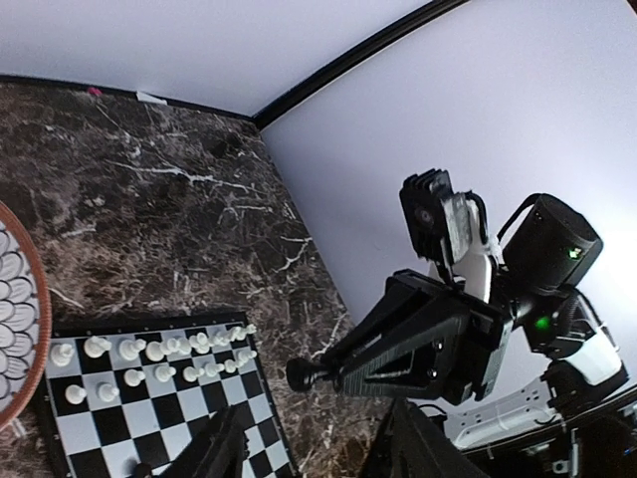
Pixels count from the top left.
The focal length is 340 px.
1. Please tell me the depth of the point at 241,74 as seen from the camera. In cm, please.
About 60cm
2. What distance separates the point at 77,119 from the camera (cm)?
About 34cm
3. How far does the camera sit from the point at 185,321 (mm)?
About 352mm
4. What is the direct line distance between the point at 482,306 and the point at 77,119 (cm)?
About 46cm
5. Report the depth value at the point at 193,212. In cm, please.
About 46cm
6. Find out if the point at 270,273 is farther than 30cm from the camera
Yes
